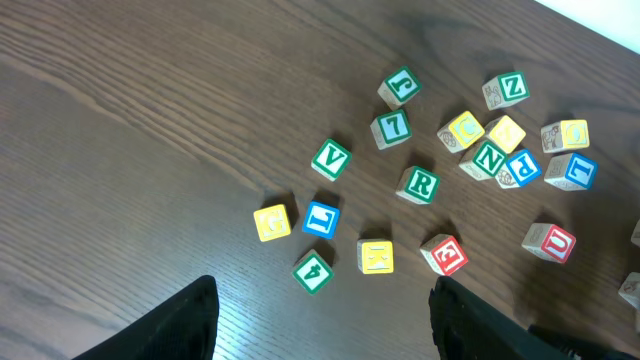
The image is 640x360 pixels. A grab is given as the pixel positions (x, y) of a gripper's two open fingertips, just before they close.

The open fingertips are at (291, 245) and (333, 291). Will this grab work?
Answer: Yes

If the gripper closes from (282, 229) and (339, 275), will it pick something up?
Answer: No

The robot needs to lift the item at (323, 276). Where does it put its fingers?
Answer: [[293, 287], [330, 250]]

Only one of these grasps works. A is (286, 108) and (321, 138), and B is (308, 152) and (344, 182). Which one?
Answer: B

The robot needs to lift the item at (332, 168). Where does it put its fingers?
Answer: [[310, 148], [350, 176]]

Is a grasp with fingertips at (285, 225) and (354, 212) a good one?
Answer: No

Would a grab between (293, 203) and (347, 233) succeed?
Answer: Yes

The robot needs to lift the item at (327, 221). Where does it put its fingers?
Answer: [[296, 212], [344, 226]]

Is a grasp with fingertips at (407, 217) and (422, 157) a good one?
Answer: Yes

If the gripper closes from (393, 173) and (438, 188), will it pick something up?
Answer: Yes

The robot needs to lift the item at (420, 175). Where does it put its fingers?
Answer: [[391, 176], [436, 197]]

